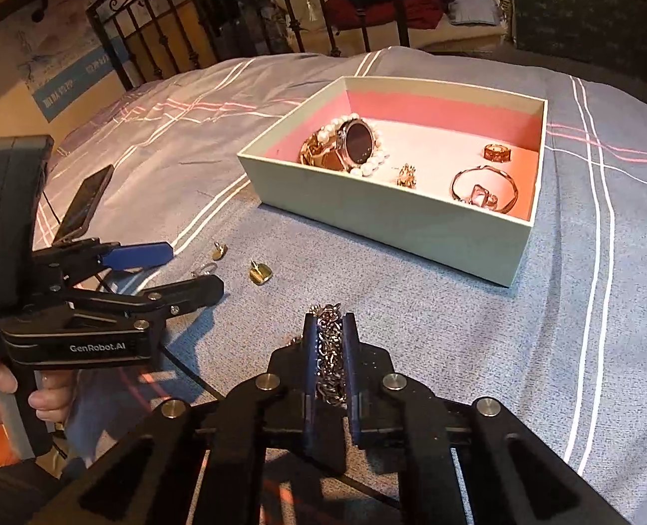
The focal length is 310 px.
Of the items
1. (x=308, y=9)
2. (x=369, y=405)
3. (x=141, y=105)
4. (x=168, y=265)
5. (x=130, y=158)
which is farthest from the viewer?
(x=308, y=9)

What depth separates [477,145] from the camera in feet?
0.74

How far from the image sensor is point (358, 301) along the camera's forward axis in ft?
0.55

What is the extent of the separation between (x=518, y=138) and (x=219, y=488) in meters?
0.29

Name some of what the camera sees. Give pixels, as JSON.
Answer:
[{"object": "chain", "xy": [329, 355]}]

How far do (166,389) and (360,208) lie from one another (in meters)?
0.16

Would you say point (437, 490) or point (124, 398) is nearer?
point (437, 490)

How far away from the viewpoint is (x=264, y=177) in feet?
0.70

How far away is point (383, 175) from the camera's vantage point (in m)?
0.23

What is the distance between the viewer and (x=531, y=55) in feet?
4.70

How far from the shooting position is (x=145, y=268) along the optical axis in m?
0.23

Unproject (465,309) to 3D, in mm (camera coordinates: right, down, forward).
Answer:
(74, 26, 149)

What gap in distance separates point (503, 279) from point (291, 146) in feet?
0.65

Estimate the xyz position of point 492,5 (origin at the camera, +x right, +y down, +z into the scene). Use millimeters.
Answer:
(802, -1193, 884)

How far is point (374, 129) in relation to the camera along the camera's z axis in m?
0.28

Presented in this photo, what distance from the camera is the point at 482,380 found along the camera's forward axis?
0.405ft

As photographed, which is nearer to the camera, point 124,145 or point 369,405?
point 369,405

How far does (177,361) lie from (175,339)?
17 mm
